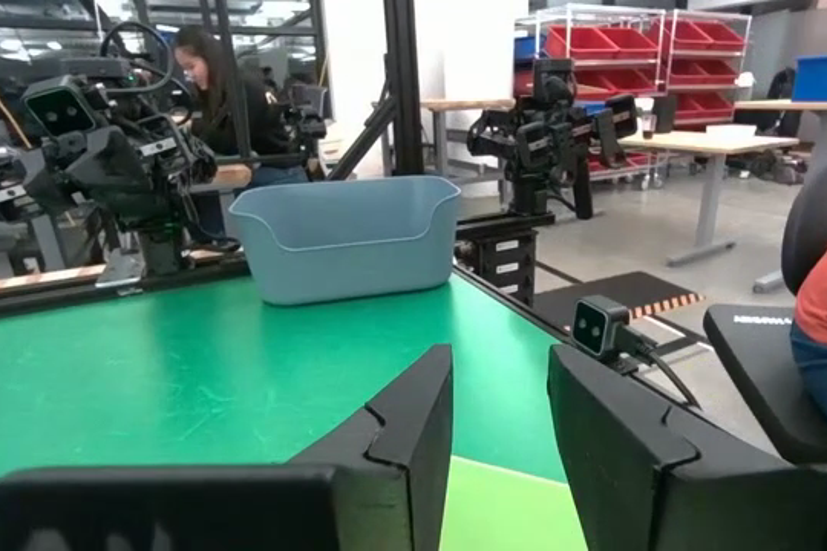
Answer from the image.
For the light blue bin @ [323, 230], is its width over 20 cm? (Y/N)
Y
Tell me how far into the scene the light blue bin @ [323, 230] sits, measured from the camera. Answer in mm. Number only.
718
